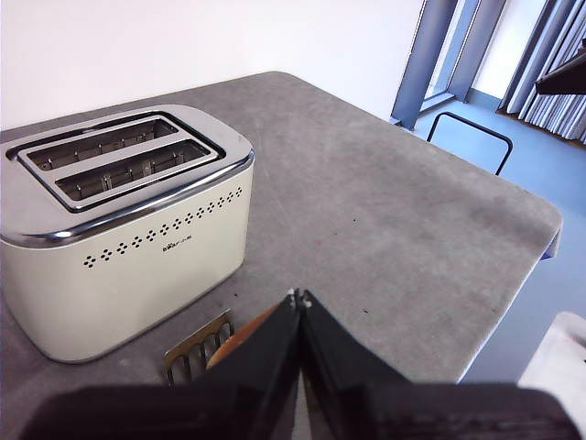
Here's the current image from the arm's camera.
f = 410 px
**Figure out whether the spot at pixel (80, 22) or the spot at pixel (342, 91) is nearer the camera.**
In the depth comparison of the spot at pixel (342, 91) and the spot at pixel (80, 22), the closer one is the spot at pixel (80, 22).

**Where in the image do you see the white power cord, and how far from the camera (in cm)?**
I can't answer that: there isn't a white power cord in the photo.

**Can you see a toaster? Write 1 for yes and 0 for no.**
1

**Give me the range from the camera to the spot at pixel (19, 363).**
The depth at the spot at pixel (19, 363) is 40.8 cm.

